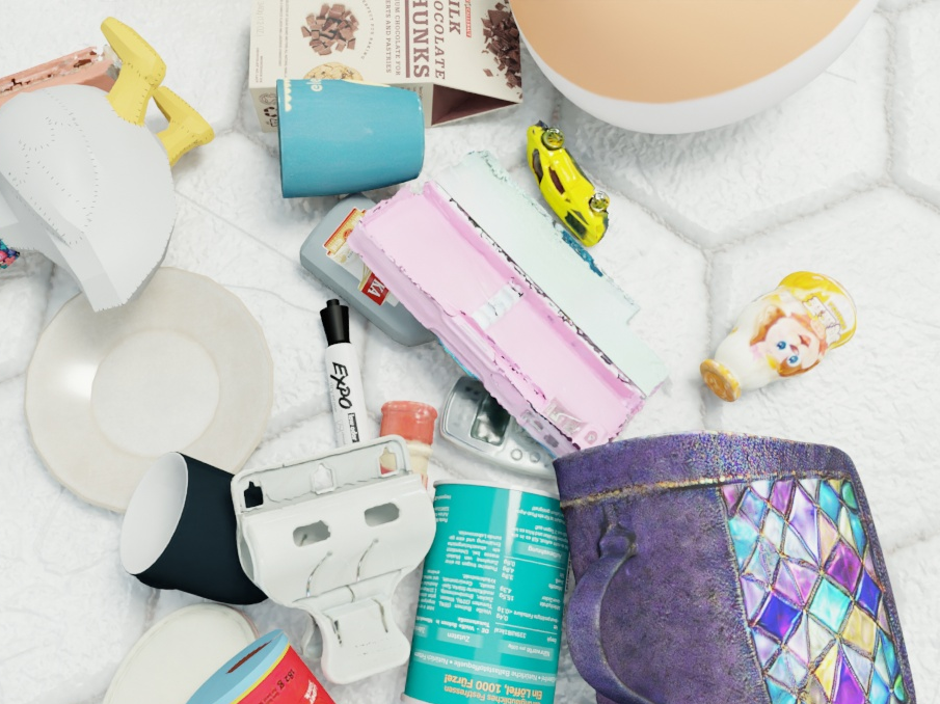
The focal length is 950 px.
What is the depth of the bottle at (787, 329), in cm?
67.9
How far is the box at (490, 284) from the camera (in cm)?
68.7
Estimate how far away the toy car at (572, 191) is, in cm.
72.6
